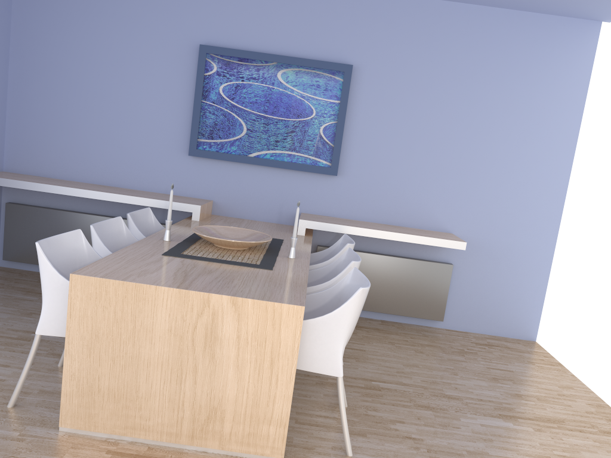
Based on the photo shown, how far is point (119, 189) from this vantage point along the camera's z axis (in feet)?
14.3

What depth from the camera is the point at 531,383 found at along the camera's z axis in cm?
364

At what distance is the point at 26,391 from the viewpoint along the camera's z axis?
2633 mm

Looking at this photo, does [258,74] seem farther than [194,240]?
Yes

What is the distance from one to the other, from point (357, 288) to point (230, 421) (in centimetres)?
90

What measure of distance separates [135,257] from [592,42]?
391 centimetres

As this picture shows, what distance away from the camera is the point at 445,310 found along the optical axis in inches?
181

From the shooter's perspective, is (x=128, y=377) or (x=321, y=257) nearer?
(x=128, y=377)

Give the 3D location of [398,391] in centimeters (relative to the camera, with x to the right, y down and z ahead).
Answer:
(57, 99, 322)

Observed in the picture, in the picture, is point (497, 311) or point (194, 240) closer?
point (194, 240)

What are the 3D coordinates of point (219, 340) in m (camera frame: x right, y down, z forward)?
(-0.37, 0.47, 2.26)

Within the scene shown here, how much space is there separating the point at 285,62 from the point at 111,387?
2920 millimetres

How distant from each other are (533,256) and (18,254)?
4418 millimetres

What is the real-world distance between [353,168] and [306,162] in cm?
40

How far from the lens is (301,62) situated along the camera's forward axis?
428 cm

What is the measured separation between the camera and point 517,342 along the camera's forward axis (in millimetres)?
4533

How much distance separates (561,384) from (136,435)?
2891 millimetres

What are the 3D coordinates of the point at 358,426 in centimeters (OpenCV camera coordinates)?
(27, 102, 274)

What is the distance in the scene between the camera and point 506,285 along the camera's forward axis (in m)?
4.56

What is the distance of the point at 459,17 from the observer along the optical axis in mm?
4262

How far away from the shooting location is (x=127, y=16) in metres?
4.34

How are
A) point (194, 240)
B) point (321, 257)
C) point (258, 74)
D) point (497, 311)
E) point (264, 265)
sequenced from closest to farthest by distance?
point (264, 265) → point (194, 240) → point (321, 257) → point (258, 74) → point (497, 311)

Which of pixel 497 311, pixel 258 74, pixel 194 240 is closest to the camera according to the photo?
pixel 194 240
